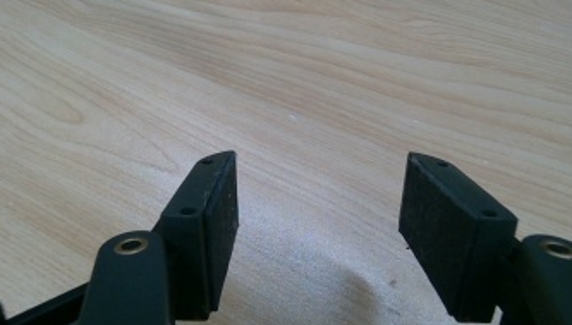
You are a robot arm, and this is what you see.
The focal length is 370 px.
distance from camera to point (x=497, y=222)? 6.9 centimeters
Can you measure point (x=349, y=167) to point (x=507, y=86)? 10.3 centimeters
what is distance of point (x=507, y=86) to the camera 18.6 centimeters
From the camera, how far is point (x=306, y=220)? 13.1 centimeters
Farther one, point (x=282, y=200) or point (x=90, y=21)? point (x=90, y=21)
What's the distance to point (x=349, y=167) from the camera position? 14.7 centimeters
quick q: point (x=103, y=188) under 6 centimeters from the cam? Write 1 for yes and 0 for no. 0
